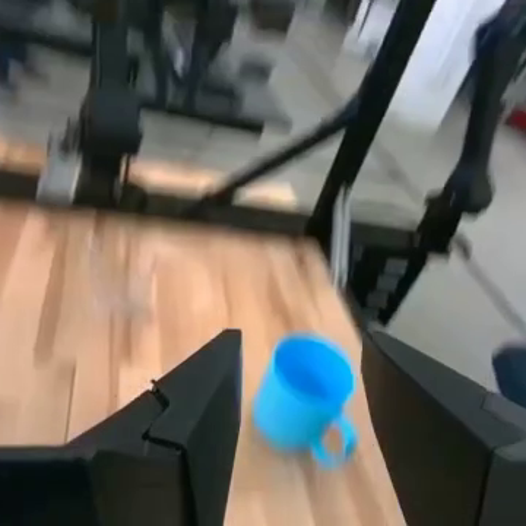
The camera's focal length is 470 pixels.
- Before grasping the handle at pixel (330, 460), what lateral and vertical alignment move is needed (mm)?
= right 61, down 299
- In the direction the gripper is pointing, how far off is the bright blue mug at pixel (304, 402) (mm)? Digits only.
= 264
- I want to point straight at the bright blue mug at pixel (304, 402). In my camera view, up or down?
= down
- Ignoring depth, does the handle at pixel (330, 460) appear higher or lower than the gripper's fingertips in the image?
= lower
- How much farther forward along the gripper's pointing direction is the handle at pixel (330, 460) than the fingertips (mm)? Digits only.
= 294
